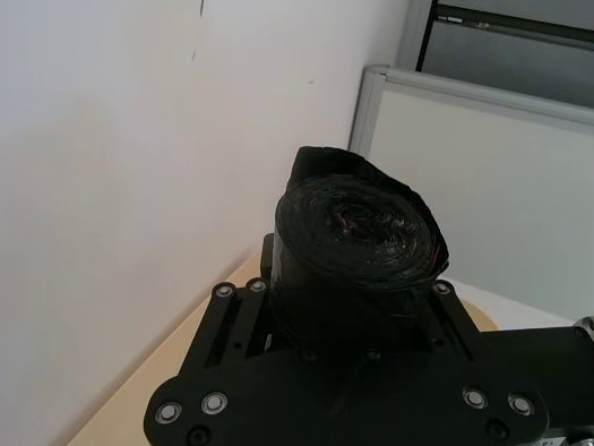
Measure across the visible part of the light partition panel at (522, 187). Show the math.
True size ≈ 33.7 cm
Opposite edges: (501, 294), (540, 99)
Apparent size = √((540 - 501)² + (294 - 99)²) = 199 px
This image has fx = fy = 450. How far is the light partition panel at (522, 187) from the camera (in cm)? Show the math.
Distance from the camera = focal length × true size / apparent size = 450 × 33.7 / 199 = 76.2 cm
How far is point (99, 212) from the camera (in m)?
0.236
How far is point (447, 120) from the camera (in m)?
0.716
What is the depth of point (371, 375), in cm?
11.9
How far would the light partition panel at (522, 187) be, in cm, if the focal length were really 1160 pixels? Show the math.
Distance from the camera = focal length × true size / apparent size = 1160 × 33.7 / 199 = 196.4 cm
